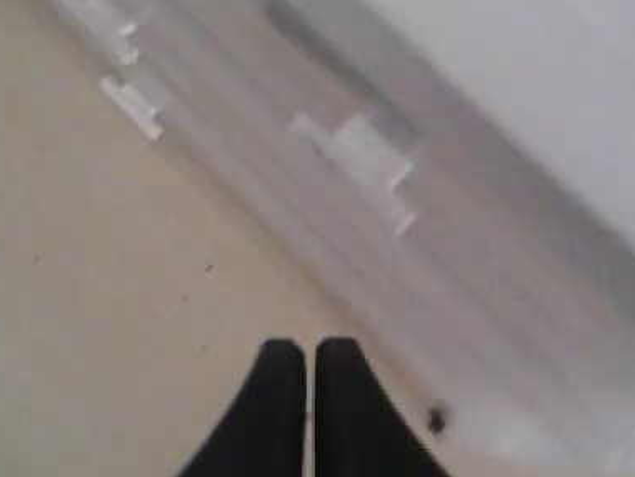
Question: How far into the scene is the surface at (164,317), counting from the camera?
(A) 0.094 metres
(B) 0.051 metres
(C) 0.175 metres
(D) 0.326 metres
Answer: (D) 0.326 metres

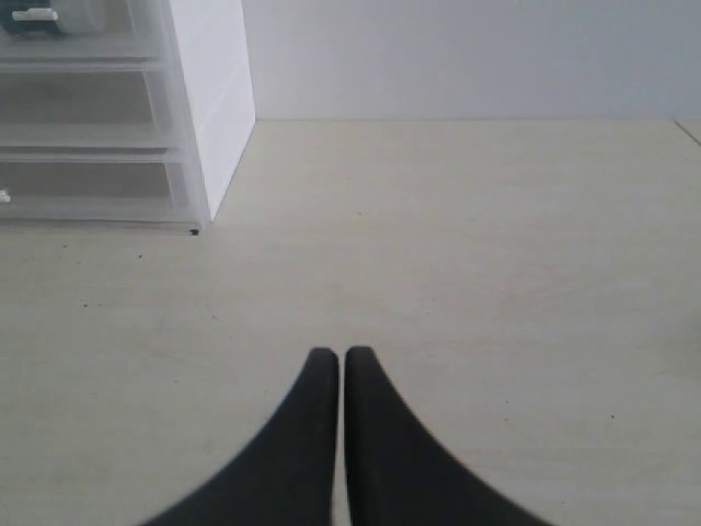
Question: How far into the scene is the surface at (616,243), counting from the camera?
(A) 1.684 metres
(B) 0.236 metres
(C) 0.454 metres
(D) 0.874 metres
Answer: (C) 0.454 metres

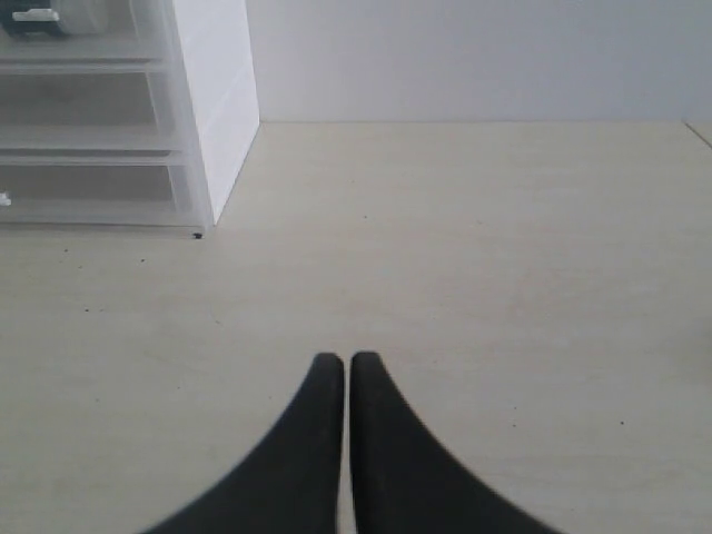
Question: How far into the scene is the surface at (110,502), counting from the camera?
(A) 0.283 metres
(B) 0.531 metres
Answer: (A) 0.283 metres

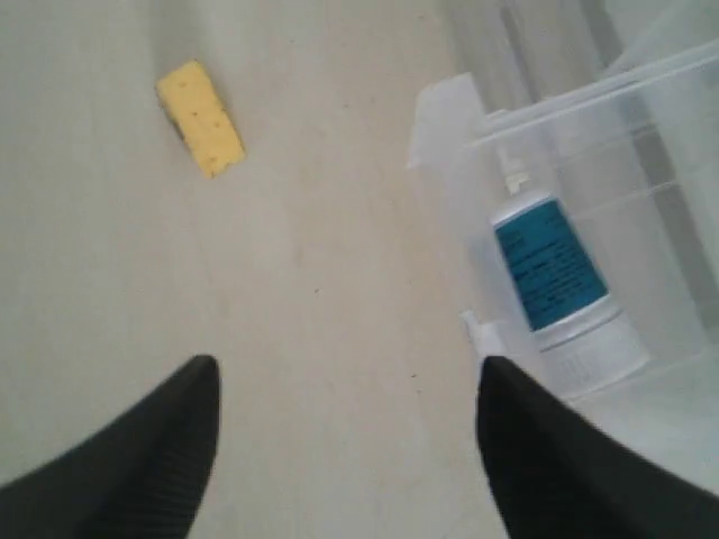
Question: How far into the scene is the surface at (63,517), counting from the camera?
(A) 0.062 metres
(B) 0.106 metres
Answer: (A) 0.062 metres

